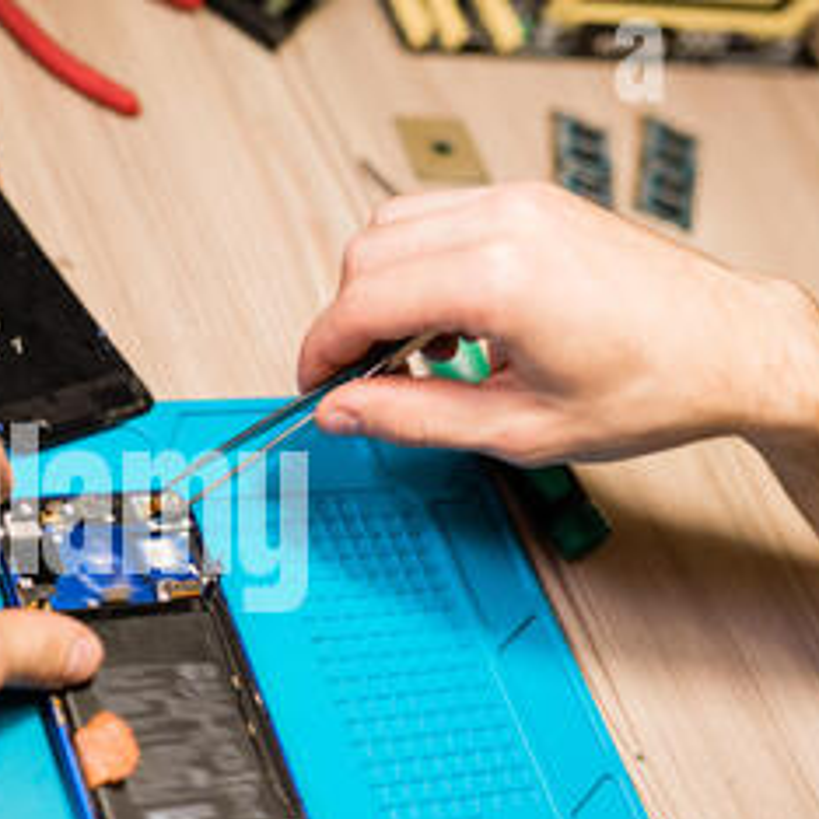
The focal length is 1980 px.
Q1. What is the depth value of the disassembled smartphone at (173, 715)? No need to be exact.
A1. around 61 cm

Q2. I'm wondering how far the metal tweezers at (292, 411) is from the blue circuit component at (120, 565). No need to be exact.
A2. around 8 cm

